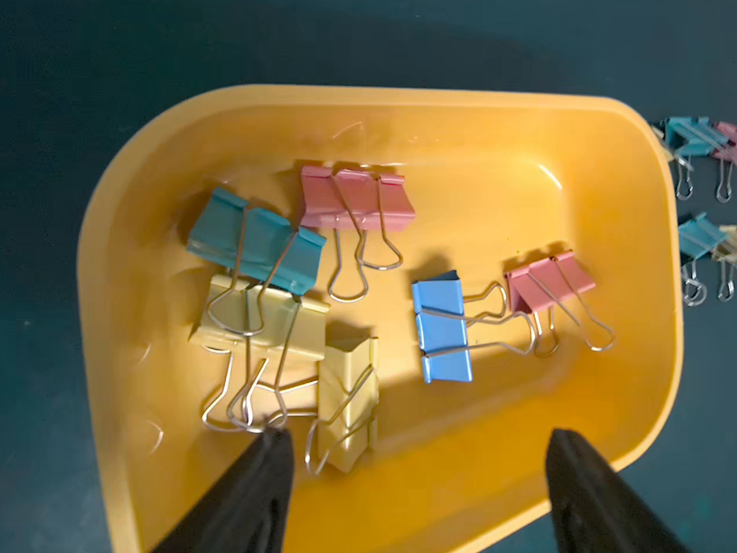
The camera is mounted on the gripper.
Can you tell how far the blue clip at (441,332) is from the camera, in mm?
It's 197 mm away.
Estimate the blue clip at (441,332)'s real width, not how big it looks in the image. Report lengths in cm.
I'd put it at 2.6 cm.
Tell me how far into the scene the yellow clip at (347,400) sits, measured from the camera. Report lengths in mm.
171 mm.
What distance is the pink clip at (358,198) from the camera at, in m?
0.177 m or so.
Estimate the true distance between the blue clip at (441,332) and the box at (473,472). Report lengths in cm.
It comes to 6.0 cm.
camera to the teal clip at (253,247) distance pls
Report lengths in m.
The teal clip at (253,247) sits about 0.158 m away.
